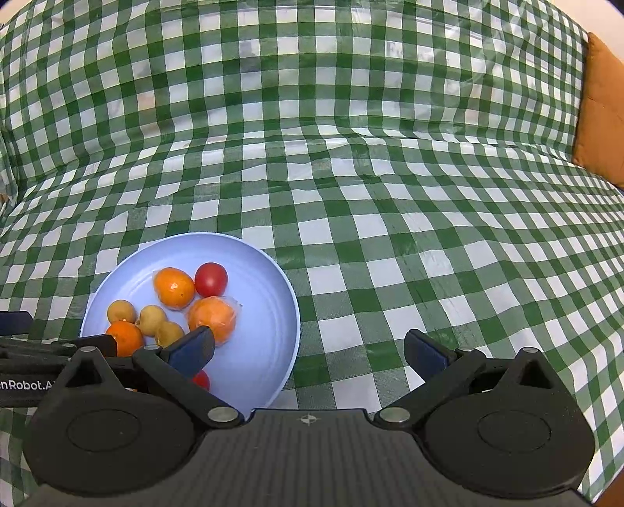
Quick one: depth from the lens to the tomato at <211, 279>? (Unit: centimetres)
approximately 23.8 centimetres
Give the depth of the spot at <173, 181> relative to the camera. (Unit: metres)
approximately 0.369 metres
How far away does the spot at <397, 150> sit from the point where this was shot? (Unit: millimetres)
approximately 411 millimetres
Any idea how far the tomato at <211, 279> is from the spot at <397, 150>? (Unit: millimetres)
approximately 334 millimetres
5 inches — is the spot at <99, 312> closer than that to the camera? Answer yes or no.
no
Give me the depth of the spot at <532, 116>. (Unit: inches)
approximately 18.7 inches
